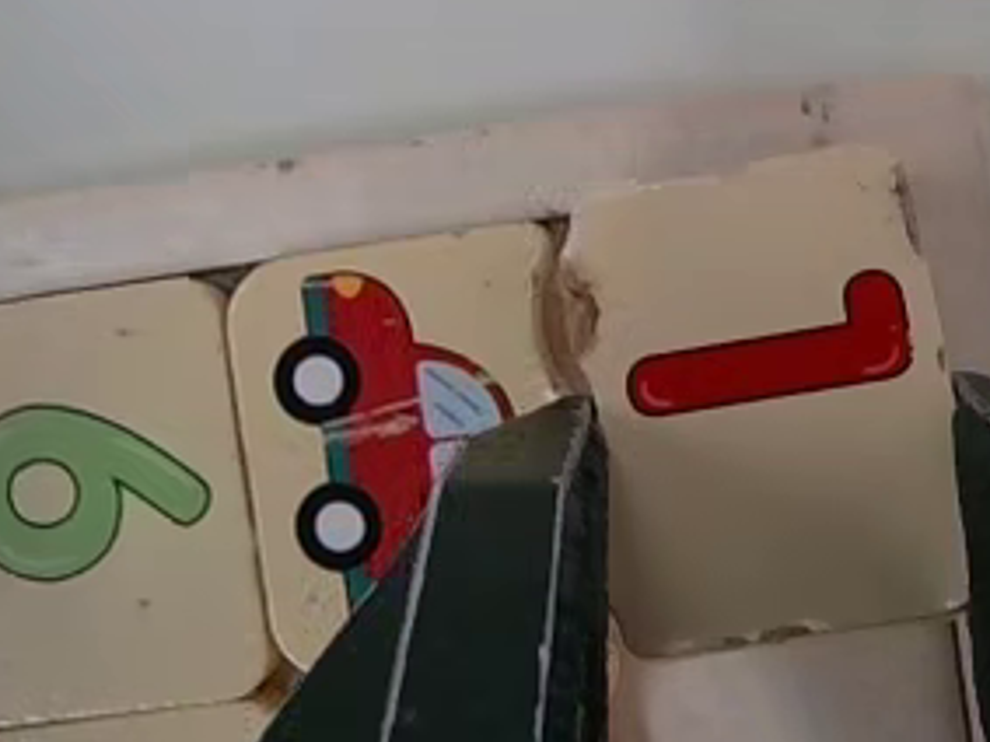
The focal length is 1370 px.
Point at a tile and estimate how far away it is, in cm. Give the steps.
Pixel: (71, 414)
Edge pixels: (59, 298), (116, 707)
Size in pixels = √((116 - 59)² + (707 - 298)²) = 413 px
Physical size ≈ 3.5 cm
Depth = focal length × physical size / size in pixels = 1370 × 3.5 / 413 = 11.6 cm
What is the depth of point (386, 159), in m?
0.115
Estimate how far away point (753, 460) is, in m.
0.100
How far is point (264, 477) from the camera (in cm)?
11.4
